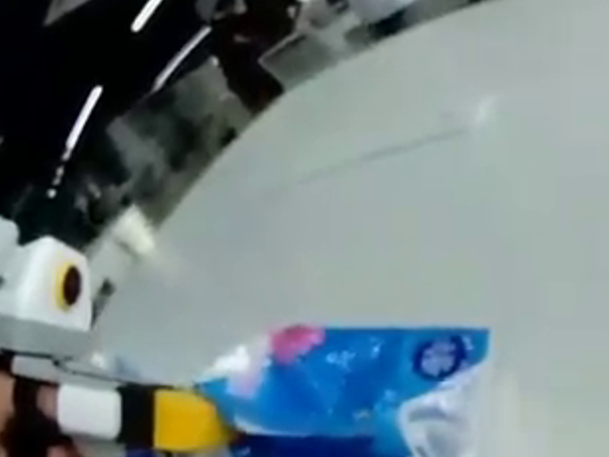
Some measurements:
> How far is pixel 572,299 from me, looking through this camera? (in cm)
14 cm.
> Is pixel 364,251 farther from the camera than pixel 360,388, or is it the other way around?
Pixel 364,251.
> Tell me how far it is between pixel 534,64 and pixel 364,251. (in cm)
25 cm.
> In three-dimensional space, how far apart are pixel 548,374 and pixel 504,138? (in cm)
19 cm.
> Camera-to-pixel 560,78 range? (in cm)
28 cm.
